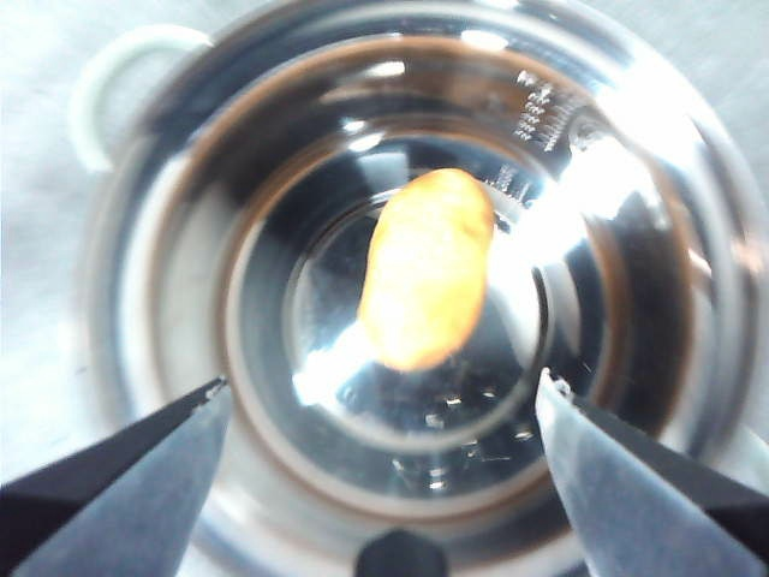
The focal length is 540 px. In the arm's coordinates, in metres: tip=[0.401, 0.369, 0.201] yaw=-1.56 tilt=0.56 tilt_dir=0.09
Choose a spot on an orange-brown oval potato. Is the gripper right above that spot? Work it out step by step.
Orange-brown oval potato: pixel (425, 267)
Going straight down, the gripper lands at: (404, 390)
Error right in the image: about 0.009 m
Error up in the image: about 0.045 m
Image right, in the arm's axes = (cos(yaw), sin(yaw)) = (cos(-1.56), sin(-1.56)) = (0.011, -1.000)
Image up, in the arm's axes = (-sin(yaw), cos(yaw)) = (1.000, 0.011)
Move = error right * image right + error up * image up = 0.009 * (0.011, -1.000) + 0.045 * (1.000, 0.011) = (0.045, -0.009) m
Goal = tip + move = (0.401, 0.369) + (0.045, -0.009) = (0.446, 0.360) m
Distance to move = sqrt(0.045^2 + (-0.009)^2) = 0.046 m
Lined up (within 0.02 m)? 0.046 >= 0.02, so no
